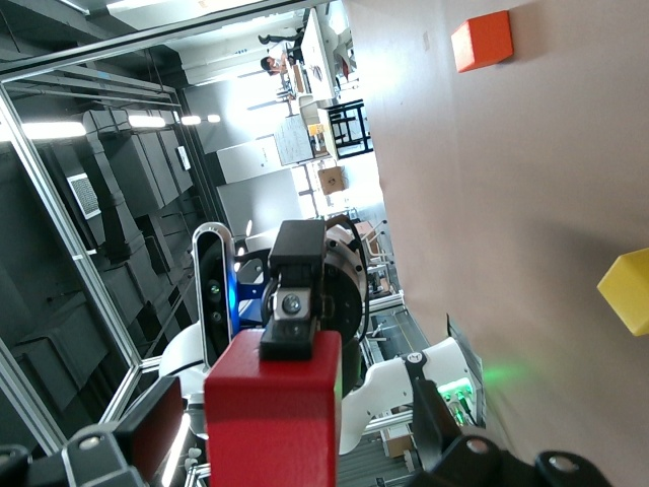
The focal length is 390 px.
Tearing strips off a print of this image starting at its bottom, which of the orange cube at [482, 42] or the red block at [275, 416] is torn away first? The red block.
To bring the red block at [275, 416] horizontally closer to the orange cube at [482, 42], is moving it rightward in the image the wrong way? No.
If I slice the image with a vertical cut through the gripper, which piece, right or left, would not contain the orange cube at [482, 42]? Left.
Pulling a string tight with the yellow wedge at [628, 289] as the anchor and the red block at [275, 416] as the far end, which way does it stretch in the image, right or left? Left.
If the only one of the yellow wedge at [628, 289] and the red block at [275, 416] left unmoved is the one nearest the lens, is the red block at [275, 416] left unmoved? Yes.
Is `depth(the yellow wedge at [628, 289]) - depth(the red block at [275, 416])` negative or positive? Positive.
